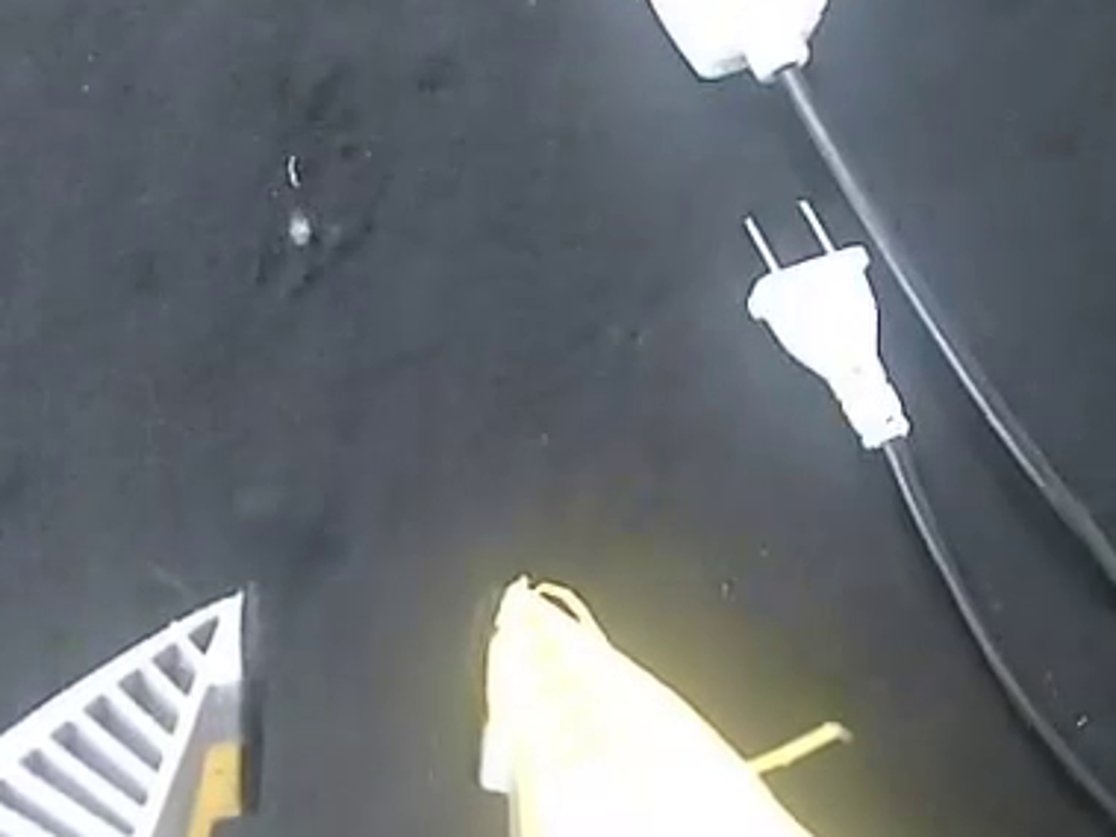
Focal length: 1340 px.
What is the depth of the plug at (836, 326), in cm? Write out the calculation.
Real size ≈ 2.1 cm
Edge pixels: (777, 341), (880, 316)
Size in pixels = √((880 − 777)² + (341 − 316)²) = 106 px
Depth = focal length × real size / size in pixels = 1340 × 2.1 / 106 = 26.5 cm
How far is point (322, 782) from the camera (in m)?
0.244
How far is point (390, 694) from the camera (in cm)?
24.8
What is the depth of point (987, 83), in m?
0.280
